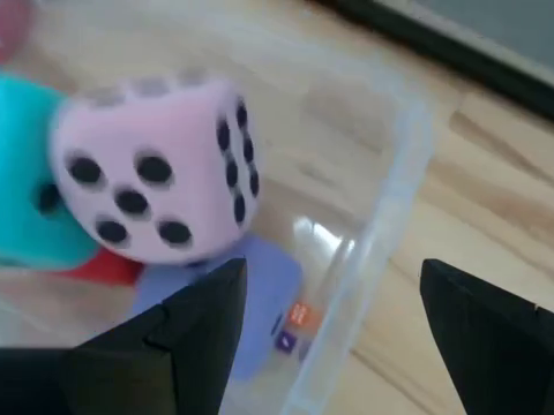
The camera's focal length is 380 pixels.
Held up as a printed transparency and seen from its reverse side, which side of the pink die at x=154, y=150 would the small blue plastic die at x=2, y=223 be on, left or right?
=> Right.
Spin the picture half a turn in its own plane. Which side of the pink die at x=154, y=150 is the small blue plastic die at x=2, y=223 on then, right or left?
=> Right.
Which is nearer to bumping into the top border of the picture: the small blue plastic die at x=2, y=223 or the pink die at x=154, y=150?
=> The pink die.
Sorting by position in the frame with the highest in the image listed first, which of the pink die at x=154, y=150 or the small blue plastic die at x=2, y=223 comes first?
=> The pink die.
